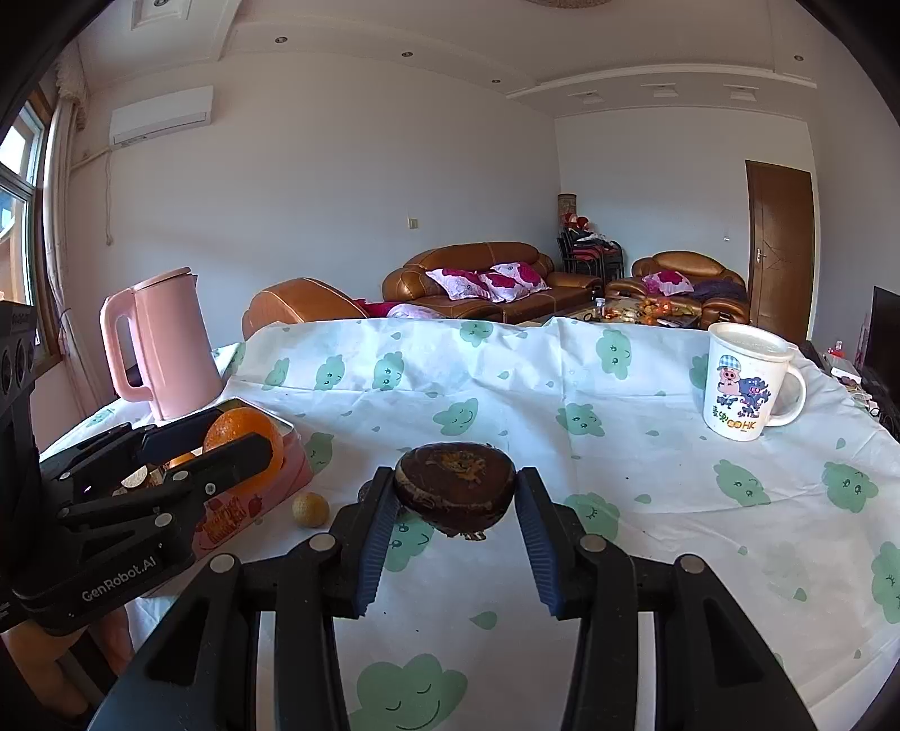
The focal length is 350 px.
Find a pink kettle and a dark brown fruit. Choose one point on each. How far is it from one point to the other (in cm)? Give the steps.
Pink kettle: at (160, 343), depth: about 36.7 cm
Dark brown fruit: at (454, 486), depth: about 10.6 cm
Difference across the image: about 44.2 cm
Depth difference = 36.7 - 10.6 = 26.1 cm
Distance = sqrt(difference across the image^2 + depth difference^2) = sqrt(44.2^2 + 26.1^2) = 51.3 cm
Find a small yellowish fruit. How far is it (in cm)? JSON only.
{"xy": [309, 509], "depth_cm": 21.3}
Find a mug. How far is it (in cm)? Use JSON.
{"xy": [742, 387], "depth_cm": 23.4}
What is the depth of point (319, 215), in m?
2.275
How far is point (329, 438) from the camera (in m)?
0.326
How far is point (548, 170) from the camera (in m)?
3.859
